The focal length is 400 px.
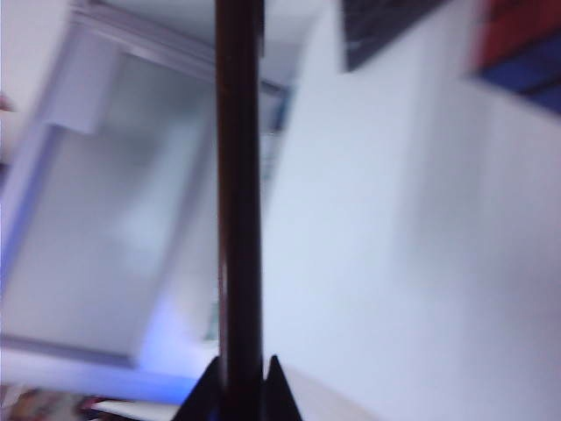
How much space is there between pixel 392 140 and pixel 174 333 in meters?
0.55

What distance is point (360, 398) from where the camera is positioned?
0.24m

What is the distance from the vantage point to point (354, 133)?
1.180ft

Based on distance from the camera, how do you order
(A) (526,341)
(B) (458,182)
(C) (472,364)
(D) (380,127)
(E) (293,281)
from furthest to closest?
1. (E) (293,281)
2. (D) (380,127)
3. (B) (458,182)
4. (C) (472,364)
5. (A) (526,341)

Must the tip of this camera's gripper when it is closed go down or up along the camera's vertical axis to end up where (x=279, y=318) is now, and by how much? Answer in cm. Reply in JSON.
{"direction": "down", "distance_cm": 7.4}

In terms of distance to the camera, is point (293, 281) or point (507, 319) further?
point (293, 281)

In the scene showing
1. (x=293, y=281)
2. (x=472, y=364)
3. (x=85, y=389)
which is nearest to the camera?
(x=472, y=364)

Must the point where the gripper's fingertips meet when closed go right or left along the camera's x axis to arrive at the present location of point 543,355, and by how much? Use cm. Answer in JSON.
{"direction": "right", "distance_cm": 10.2}

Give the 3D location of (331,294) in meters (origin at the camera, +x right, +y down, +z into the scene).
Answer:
(0.036, 0.067, 0.314)

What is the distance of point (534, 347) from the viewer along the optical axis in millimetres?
149

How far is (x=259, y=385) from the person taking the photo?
8.7 centimetres

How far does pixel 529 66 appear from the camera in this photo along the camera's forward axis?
115 mm

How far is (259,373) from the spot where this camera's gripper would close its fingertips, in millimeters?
6

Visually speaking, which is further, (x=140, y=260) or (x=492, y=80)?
(x=140, y=260)

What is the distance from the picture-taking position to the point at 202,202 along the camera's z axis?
72.7 cm

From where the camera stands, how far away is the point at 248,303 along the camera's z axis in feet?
0.30

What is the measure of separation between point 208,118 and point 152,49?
0.15 m

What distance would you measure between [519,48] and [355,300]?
0.20m

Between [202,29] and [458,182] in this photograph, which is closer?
[458,182]

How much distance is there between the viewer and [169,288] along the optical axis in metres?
0.69

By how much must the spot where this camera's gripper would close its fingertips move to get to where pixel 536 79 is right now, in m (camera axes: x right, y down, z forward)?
(0.083, -0.076, 0.022)

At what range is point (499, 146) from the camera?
19.4 centimetres

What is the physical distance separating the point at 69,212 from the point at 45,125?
0.14 meters

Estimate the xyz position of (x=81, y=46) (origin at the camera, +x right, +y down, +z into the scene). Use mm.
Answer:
(-347, -277, 680)

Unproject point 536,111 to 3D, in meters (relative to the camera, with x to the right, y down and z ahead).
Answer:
(0.112, -0.044, 0.179)

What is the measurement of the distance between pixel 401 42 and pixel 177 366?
0.61 metres

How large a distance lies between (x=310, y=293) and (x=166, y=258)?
42.0 centimetres
